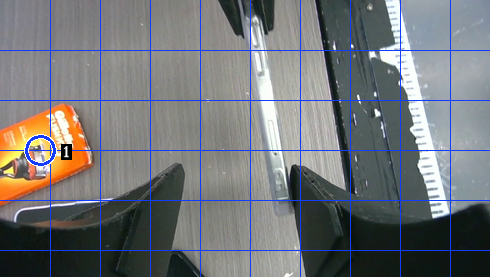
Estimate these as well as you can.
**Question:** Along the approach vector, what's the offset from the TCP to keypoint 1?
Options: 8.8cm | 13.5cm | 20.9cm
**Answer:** 13.5cm

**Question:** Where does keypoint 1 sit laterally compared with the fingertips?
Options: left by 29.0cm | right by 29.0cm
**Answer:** left by 29.0cm

